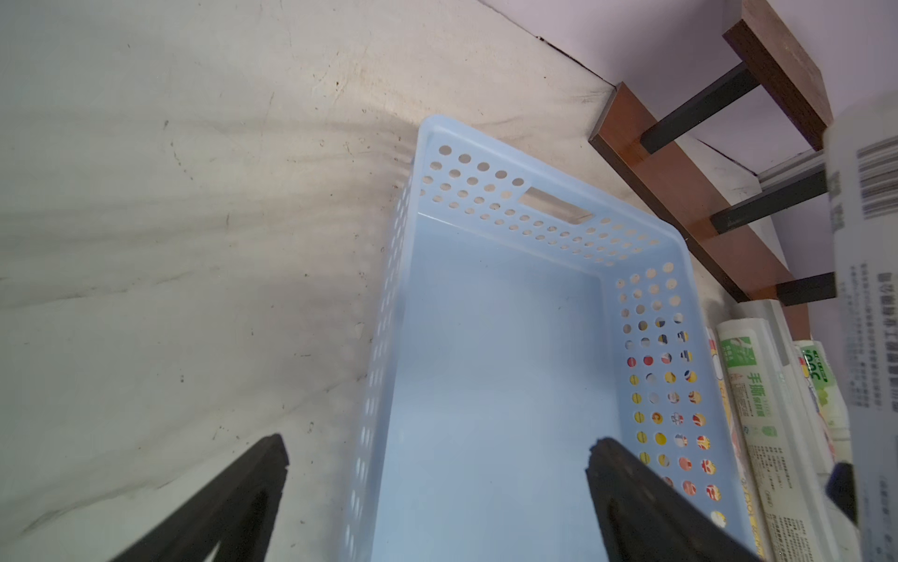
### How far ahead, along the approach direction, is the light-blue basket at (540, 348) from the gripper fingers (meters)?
About 0.160 meters, forward only.

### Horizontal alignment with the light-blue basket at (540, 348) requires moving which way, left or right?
Should be right.

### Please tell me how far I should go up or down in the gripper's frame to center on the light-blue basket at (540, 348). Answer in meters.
The gripper should go 0.091 meters down.

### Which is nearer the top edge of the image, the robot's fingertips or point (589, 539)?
The robot's fingertips are closer to the top edge than point (589, 539).

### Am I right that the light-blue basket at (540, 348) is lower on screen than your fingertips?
No.

